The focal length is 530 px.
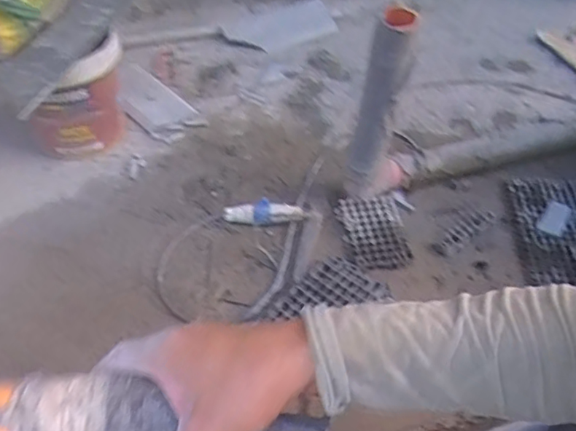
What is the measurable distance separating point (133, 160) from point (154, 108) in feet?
0.811

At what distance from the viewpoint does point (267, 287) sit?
1.285 m

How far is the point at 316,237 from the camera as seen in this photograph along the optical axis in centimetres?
135.4

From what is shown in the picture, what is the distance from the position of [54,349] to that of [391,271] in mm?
785

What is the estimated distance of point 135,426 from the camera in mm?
327

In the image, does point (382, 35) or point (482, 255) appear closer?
point (382, 35)

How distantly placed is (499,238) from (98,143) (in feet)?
3.788

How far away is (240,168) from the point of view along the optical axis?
1.555 metres

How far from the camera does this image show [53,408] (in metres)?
0.325

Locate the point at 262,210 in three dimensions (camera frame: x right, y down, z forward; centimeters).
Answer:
(-6.8, -1.4, 139.4)

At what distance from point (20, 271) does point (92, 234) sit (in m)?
0.186

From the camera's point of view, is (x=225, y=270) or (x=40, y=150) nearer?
(x=225, y=270)

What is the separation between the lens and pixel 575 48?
2114mm

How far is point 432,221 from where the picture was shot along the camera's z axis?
1439 mm

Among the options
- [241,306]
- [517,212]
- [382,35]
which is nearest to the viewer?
[382,35]

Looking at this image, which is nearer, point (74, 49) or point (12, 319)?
point (12, 319)

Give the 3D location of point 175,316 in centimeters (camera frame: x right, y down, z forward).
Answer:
(-25.9, 23.2, 122.2)

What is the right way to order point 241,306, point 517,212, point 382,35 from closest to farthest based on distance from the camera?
point 382,35
point 241,306
point 517,212

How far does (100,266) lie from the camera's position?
129.3cm

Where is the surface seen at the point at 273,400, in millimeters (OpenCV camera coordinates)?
(-9, 108, 309)

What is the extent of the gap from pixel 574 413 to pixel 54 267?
3.921ft

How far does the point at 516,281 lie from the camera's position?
133.6 cm

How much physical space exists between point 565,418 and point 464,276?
1.007 meters
